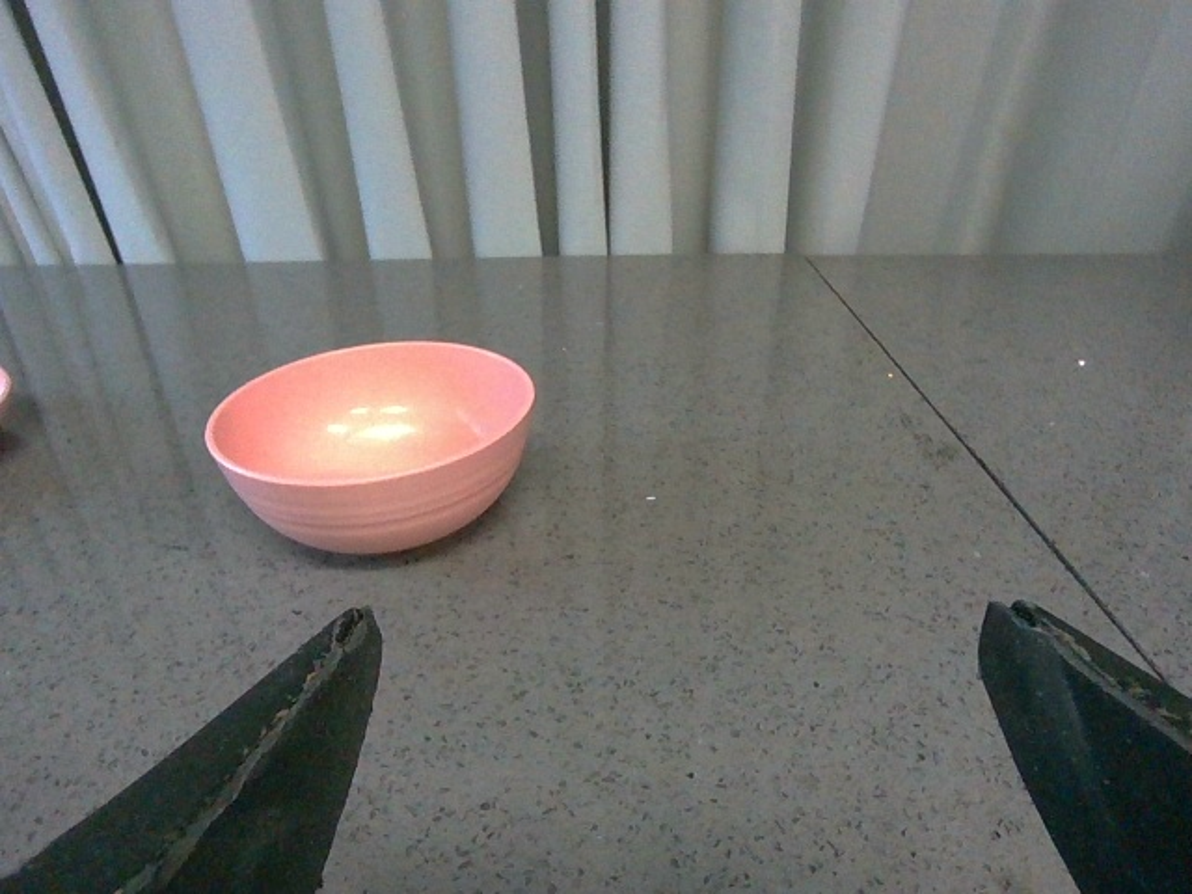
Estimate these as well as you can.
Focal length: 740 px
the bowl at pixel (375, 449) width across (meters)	0.117
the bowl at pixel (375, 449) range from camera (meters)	0.377
